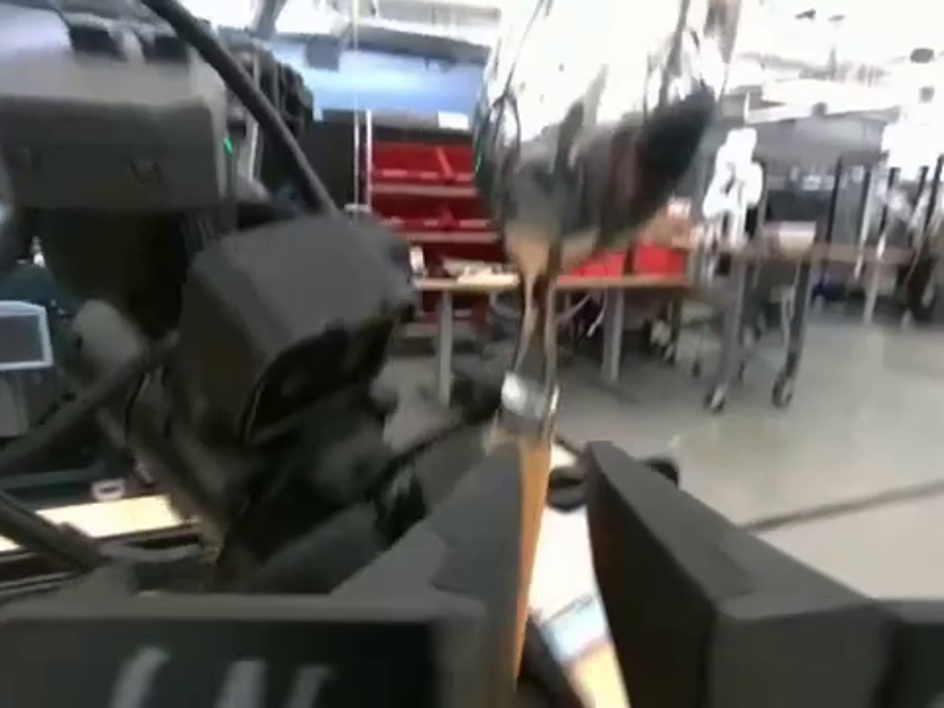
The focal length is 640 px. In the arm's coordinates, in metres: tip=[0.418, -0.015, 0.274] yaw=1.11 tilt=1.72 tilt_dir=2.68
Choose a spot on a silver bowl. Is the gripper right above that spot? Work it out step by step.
Silver bowl: at (589, 118)
Where the gripper would land: (548, 467)
Offset right in the picture ≈ 0.004 m
Offset up in the picture ≈ -0.008 m (as if seen from straight overhead; perspective puts the point's pixel above the landing spot)
Picture right, in the arm's axes = (cos(yaw), sin(yaw)) = (cos(1.11), sin(1.11)) = (0.445, 0.896)
Picture up, in the arm's axes = (-sin(yaw), cos(yaw)) = (-0.896, 0.445)
Move = offset right * picture right + offset up * picture up = 0.004 * (0.445, 0.896) + (-0.008) * (-0.896, 0.445) = (0.009, 0.000) m
Target = tip + move = (0.418, -0.015) + (0.009, 0.000) = (0.427, -0.015) m
Distance to move = sqrt(0.009^2 + 0.000^2) = 0.009 m
Lined up (within 0.02 m)? 0.009 < 0.02, so yes
